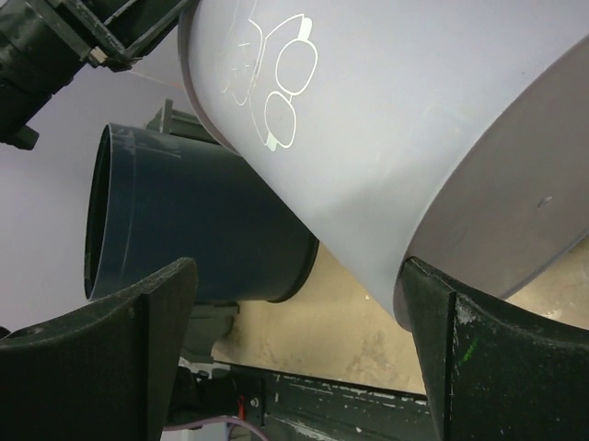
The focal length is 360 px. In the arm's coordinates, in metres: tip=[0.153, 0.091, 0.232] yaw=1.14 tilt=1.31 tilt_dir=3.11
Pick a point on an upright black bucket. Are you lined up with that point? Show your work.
Upright black bucket: pixel (184, 220)
Where the gripper would land if it went straight down: (361, 267)
Gap right in the picture ≈ -0.273 m
Gap up in the picture ≈ 0.074 m
Picture right, in the arm's axes = (cos(yaw), sin(yaw)) = (cos(1.14), sin(1.14)) = (0.418, 0.909)
Picture up, in the arm's axes = (-sin(yaw), cos(yaw)) = (-0.909, 0.418)
Move = gap right × picture right + gap up × picture up = -0.273 × (0.418, 0.909) + 0.074 × (-0.909, 0.418) = (-0.181, -0.217) m
Target = tip + move = (0.153, 0.091) + (-0.181, -0.217) = (-0.028, -0.126) m
Distance to move = √((-0.181)² + (-0.217)²) = 0.283 m
Lined up (within 0.02 m)? 0.283 ≥ 0.02, so no
